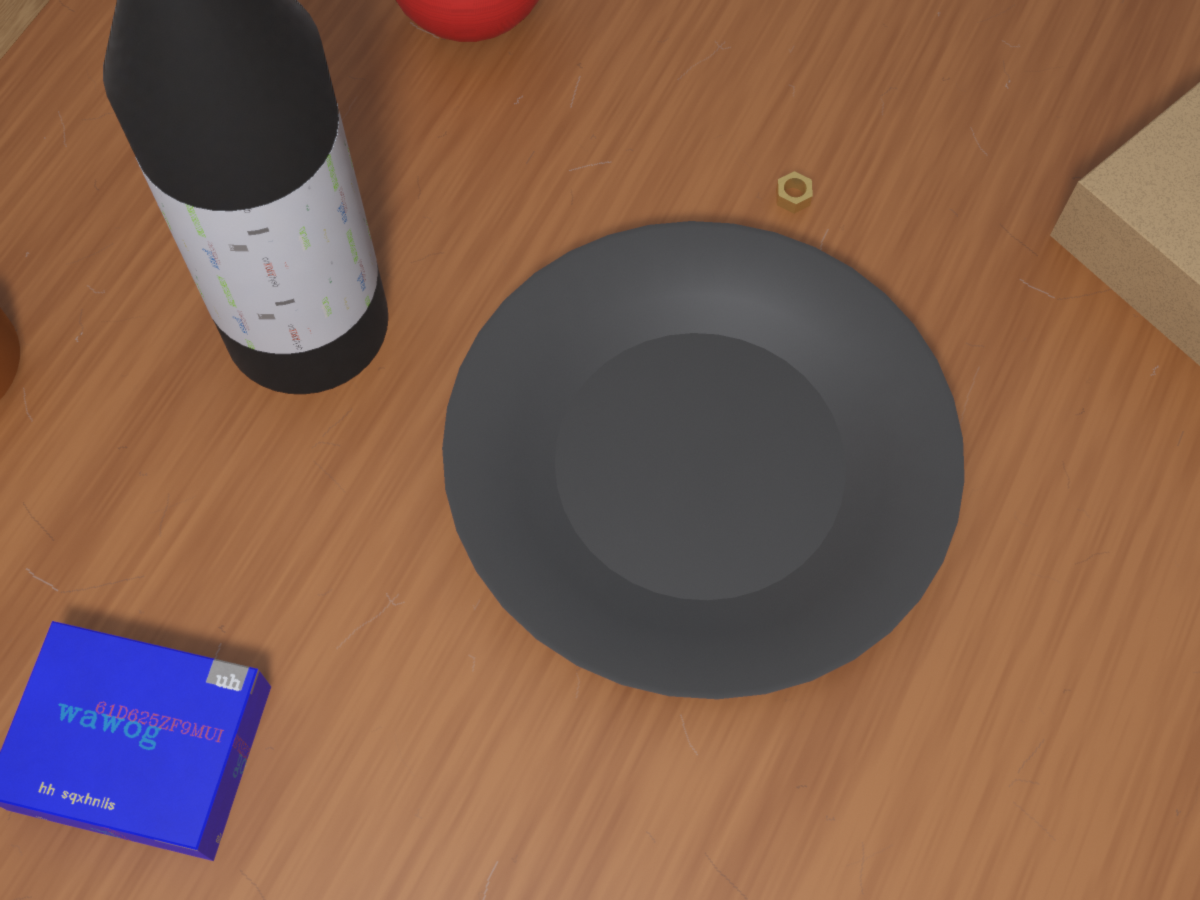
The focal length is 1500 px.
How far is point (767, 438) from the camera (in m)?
0.662
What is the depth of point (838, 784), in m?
0.605
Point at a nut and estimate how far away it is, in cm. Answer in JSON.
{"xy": [794, 183], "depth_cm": 71.7}
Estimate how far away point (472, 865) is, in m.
0.591
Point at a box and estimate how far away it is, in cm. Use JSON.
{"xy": [131, 740], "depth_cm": 58.1}
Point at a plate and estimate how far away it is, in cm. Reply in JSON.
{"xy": [703, 460], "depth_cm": 65.8}
